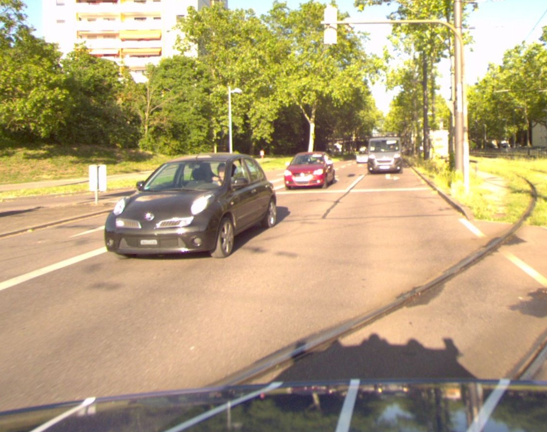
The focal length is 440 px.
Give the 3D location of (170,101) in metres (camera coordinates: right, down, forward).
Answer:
(-9.86, -11.56, 45.85)

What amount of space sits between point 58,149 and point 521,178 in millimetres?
30480

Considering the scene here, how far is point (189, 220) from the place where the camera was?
6497 millimetres

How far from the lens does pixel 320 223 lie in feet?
31.8

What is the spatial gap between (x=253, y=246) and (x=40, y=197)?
13893 millimetres

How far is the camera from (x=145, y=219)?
642 centimetres

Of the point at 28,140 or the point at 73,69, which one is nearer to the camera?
the point at 28,140

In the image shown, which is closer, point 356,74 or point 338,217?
point 338,217

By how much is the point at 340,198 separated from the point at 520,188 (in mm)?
5716

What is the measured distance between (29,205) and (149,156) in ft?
72.9

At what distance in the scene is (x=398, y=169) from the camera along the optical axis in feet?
88.5

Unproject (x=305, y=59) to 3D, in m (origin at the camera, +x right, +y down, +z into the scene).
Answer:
(3.81, -17.98, 49.20)

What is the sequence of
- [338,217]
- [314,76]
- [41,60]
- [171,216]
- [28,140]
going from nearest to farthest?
[171,216], [338,217], [41,60], [28,140], [314,76]

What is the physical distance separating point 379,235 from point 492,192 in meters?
6.59

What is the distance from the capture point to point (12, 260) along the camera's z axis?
8341mm

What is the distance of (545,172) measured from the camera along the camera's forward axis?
16.9 m

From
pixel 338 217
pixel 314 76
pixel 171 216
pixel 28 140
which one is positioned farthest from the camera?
pixel 314 76

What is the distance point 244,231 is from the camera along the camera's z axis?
7567mm

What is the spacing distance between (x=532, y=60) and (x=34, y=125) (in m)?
43.8

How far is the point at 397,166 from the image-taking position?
81.8 ft

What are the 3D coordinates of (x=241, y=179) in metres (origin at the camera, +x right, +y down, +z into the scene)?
(-0.47, -0.65, 7.94)

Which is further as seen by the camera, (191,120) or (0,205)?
(191,120)

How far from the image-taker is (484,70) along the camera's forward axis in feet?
176
